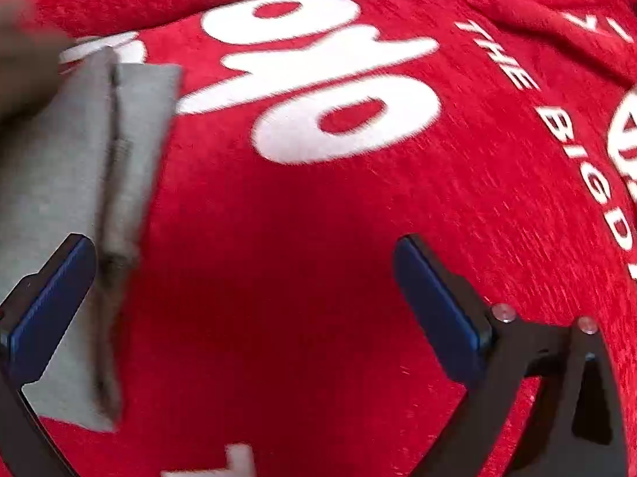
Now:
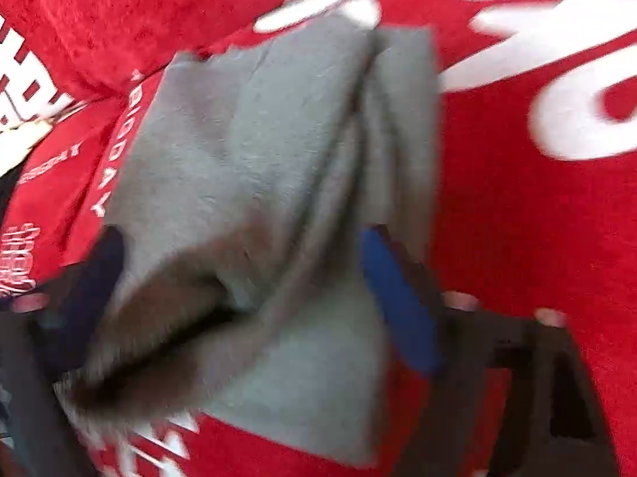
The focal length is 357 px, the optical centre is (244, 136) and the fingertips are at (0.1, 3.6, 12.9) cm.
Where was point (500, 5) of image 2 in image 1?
[253, 49]
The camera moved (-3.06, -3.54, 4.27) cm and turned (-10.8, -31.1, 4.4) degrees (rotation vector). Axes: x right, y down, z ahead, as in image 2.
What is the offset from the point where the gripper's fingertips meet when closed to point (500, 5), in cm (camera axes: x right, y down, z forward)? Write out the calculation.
Match in image 1: (253, 49)
Lens distortion: too large to triangulate
Depth by eye ≈ 17.1 cm
Right of the camera ≈ 16.2 cm
Down from the camera ≈ -8.3 cm
Offset = (right, down, depth) - fingertips = (16.2, -8.3, 17.1) - (0.1, 3.6, 12.9) = (16.1, -11.9, 4.2) cm
Between the fingers? no
